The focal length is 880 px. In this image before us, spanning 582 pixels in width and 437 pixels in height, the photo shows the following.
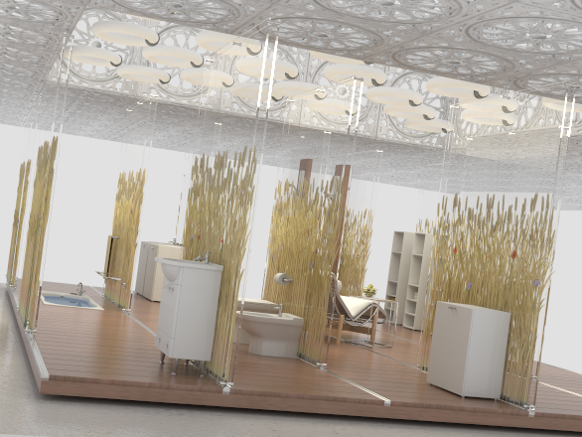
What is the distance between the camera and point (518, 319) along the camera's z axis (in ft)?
23.7

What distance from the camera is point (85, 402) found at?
5781 mm

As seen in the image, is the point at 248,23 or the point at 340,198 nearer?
the point at 248,23

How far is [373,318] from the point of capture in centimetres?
1067

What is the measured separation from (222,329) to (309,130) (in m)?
3.09

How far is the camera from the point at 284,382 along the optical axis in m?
6.71

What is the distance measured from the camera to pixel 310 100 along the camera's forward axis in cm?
884

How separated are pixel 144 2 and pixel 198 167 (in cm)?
148

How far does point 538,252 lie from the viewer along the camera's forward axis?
7.09m

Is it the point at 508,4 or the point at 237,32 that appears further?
the point at 237,32

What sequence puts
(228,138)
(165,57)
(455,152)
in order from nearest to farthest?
(228,138), (455,152), (165,57)

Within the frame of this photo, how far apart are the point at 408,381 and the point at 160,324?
2.31 metres

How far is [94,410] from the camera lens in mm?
5580

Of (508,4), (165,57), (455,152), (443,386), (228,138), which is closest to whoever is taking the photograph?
(508,4)

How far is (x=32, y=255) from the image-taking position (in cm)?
780

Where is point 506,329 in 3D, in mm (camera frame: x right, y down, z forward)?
(1758, 909, 7303)

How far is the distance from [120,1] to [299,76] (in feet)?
20.6

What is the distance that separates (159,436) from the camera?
202 inches

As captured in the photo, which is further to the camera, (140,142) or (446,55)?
(140,142)

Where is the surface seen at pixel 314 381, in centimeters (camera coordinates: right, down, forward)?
(18, 129, 696)

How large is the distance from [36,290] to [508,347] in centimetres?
399

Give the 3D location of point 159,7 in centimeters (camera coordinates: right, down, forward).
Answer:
(-105, -168, 702)

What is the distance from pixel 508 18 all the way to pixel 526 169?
1621mm
